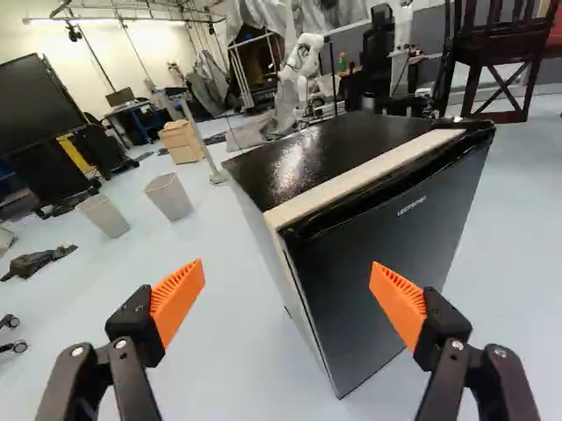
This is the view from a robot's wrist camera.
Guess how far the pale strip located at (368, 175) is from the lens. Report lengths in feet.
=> Approx. 1.2 feet.
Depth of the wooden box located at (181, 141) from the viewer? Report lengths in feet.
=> Approx. 10.1 feet.
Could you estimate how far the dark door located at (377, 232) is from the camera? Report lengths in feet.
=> Approx. 1.2 feet.
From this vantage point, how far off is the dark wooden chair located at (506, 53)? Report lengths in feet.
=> Approx. 4.5 feet.
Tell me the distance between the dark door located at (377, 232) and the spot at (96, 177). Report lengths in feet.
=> Approx. 16.2 feet.
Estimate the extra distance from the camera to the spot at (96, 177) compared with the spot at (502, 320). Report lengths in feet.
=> Approx. 9.4 feet.
